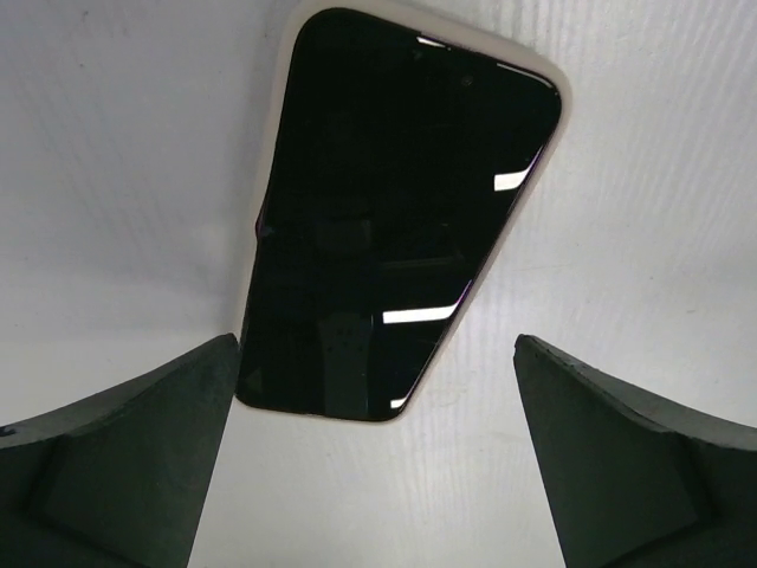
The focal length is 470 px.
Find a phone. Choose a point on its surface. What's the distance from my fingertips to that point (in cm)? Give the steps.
Where the fingertips would meet: at (375, 345), depth ~ 14.9 cm
Phone: at (414, 135), depth ~ 12.6 cm
Ahead = object depth - fingertip depth = 12.6 - 14.9 = -2.3 cm
Right of the fingertips ~ 1.1 cm
Down from the fingertips ~ -5.9 cm
Distance = sqrt(ahead**2 + right**2 + down**2) = sqrt((-2.3)**2 + 1.1**2 + (-5.9)**2) = 6.4 cm
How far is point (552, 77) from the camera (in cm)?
12.3
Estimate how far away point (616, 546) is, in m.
0.085
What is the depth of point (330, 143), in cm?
12.6
